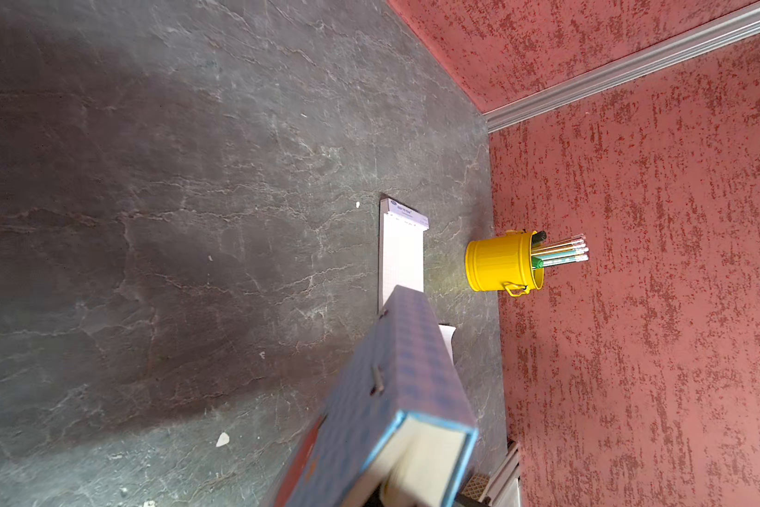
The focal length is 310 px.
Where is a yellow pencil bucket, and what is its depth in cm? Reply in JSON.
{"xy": [496, 259], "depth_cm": 54.3}
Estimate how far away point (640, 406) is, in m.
0.600
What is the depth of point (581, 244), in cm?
52.6
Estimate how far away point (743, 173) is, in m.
0.531
